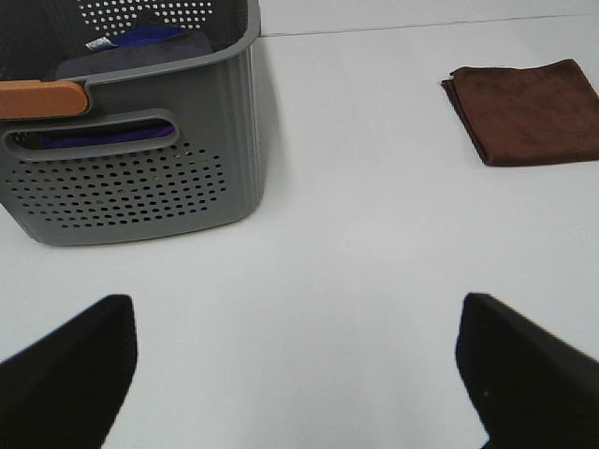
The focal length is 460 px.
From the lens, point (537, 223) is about 0.435 meters away.
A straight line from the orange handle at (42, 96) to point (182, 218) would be 0.158 meters long.
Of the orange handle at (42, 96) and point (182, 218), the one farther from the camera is point (182, 218).
